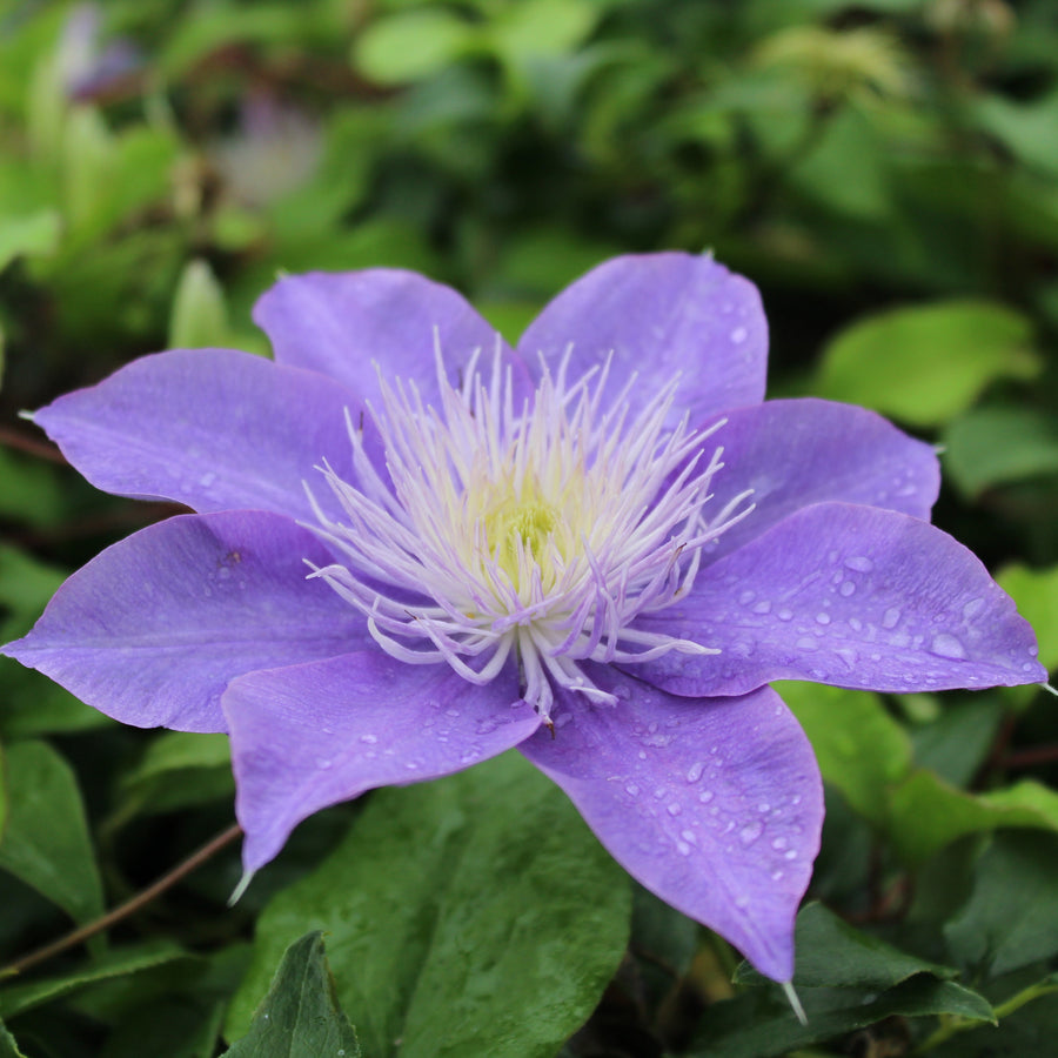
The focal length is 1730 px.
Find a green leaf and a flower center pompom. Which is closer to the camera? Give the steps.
Green leaf: at (845, 957), depth: about 18.6 cm
Flower center pompom: at (523, 528), depth: about 21.0 cm
Depths: 18.6 < 21.0
Closer to the camera: green leaf
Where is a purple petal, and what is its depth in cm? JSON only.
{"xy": [845, 613], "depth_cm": 18.7}
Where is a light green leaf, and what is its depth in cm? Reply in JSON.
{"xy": [928, 357], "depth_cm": 31.6}
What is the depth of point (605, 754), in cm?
18.2
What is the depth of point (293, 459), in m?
0.206
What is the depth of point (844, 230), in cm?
34.1
